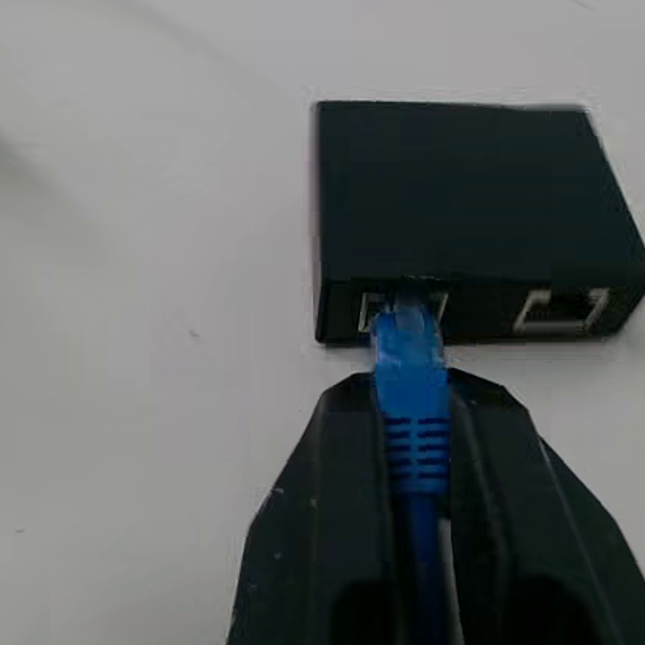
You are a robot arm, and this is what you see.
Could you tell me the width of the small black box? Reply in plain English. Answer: The estimated width of the small black box is 57 millimetres.
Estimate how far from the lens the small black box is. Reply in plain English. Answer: Looking through the camera, the small black box is about 109 millimetres away.
